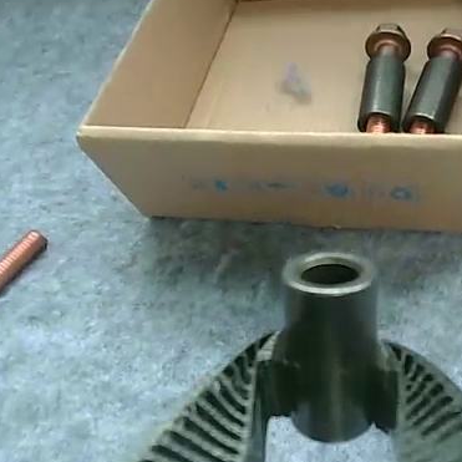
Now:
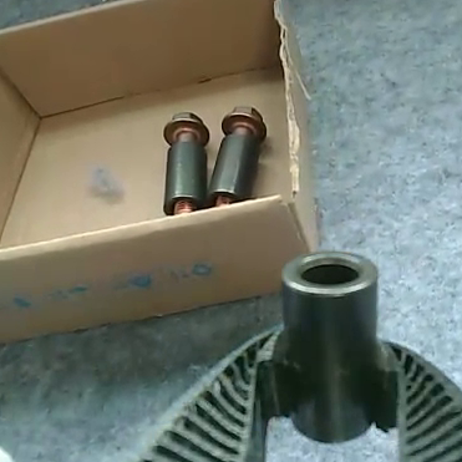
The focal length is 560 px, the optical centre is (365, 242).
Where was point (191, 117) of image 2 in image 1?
[397, 30]
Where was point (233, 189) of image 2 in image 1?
[433, 116]
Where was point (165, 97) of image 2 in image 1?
[363, 3]
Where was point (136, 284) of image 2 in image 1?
[331, 193]
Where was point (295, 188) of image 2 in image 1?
out of view
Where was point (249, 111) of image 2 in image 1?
[461, 35]
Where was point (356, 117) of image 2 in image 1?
out of view
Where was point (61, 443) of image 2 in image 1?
[232, 326]
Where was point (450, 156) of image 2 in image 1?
out of view
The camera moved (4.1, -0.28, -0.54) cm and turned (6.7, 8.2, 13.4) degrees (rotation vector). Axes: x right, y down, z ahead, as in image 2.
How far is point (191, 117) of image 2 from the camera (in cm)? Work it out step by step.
Match in image 1: (397, 30)
Lens distortion: small
Without the rotation = (397, 30) rotated by (-6.7, -8.2, -13.4) degrees = (276, 108)
Parallax in x = 276 - 191 = 85 px
Pixels from centre = 276 - 365 = -89 px
Depth = (focal length * move right - pixels from centre * move ahead) / parallax = (560 * 4.1 - (-89) * (-0.54)) / 85 = (2296 - 48.06) / 85 = 2247.94 / 85 = 26.4 cm
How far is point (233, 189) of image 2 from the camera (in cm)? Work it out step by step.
Match in image 1: (433, 116)
Lens distortion: small
Without the rotation = (433, 116) rotated by (-6.7, -8.2, -13.4) degrees = (330, 180)
Parallax in x = 330 - 233 = 97 px
Pixels from centre = 330 - 365 = -35 px
Depth = (focal length * move right - pixels from centre * move ahead) / parallax = (560 * 4.1 - (-35) * (-0.54)) / 97 = (2296 - 18.9) / 97 = 2277.1 / 97 = 23.5 cm
